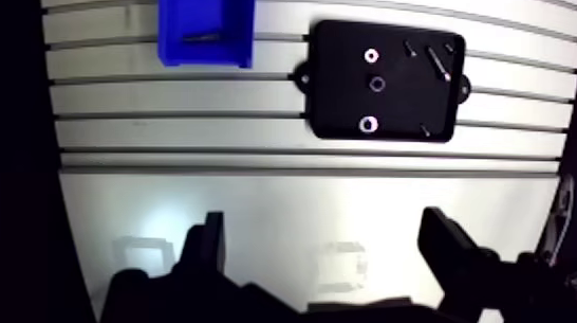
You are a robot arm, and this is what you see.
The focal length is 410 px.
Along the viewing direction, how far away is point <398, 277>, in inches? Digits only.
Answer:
25
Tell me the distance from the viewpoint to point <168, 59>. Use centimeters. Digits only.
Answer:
43
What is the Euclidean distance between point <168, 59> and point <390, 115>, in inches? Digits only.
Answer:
11
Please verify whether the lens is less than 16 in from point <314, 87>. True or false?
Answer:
False
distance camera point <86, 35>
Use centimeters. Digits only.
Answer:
46
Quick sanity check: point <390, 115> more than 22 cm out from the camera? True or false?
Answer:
True
